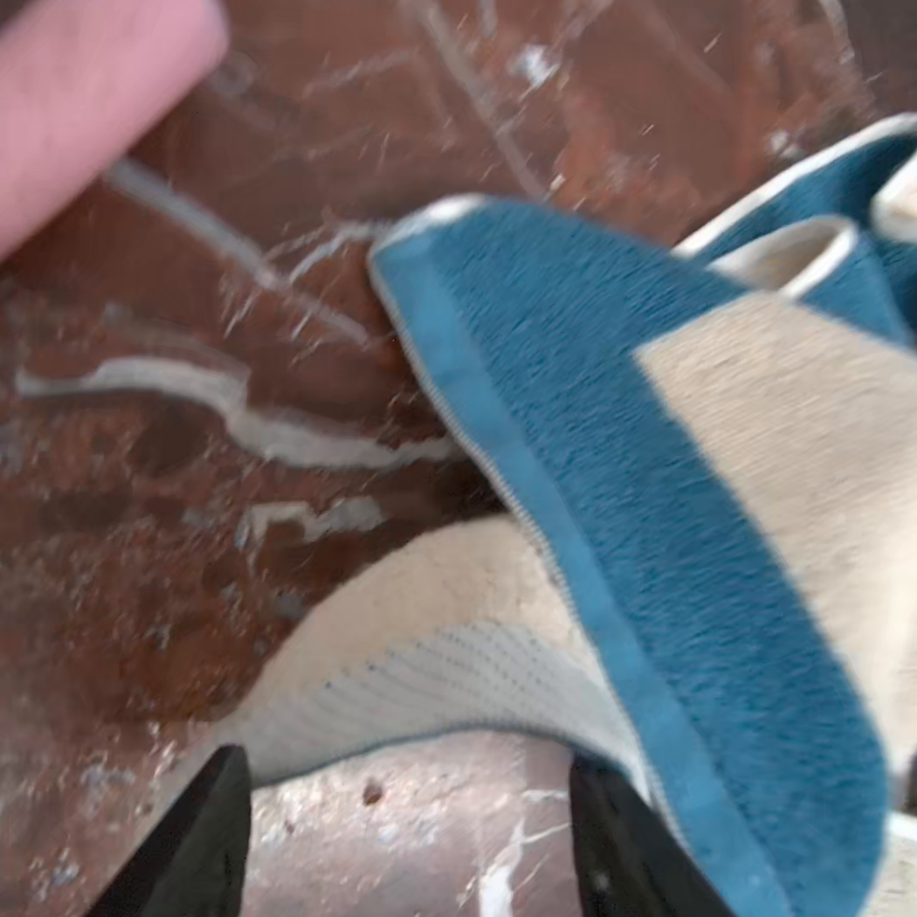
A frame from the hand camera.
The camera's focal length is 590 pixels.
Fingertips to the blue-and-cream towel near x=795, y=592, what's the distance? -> approximately 0.087 m
